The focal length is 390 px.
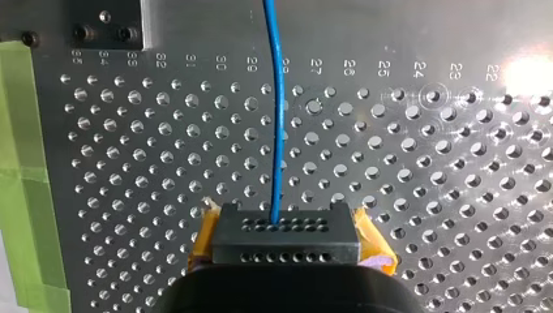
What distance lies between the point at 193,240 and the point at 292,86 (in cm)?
13.4

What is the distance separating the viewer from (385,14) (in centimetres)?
22.4

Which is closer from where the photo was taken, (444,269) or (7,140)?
(444,269)

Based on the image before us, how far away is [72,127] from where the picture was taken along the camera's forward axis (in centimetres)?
27.9

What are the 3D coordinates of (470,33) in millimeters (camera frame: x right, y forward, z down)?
(107, 220, -75)

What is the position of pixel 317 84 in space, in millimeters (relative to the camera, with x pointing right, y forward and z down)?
(24, 242, -51)

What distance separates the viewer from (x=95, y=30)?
9.87 inches

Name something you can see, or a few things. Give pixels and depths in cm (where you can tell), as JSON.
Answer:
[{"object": "cable", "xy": [277, 118]}, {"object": "table", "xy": [416, 162], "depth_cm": 24.5}]

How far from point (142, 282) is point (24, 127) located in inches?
5.67

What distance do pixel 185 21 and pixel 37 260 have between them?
0.23 m

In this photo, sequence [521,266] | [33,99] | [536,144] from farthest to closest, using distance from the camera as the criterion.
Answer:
[33,99] > [521,266] > [536,144]

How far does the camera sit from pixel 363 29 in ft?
0.75

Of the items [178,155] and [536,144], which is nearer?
[536,144]

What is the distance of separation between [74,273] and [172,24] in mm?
212

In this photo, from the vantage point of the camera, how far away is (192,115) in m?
0.26

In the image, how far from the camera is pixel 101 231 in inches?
11.83

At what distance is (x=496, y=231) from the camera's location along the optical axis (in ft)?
0.82

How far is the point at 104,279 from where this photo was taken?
1.028 ft
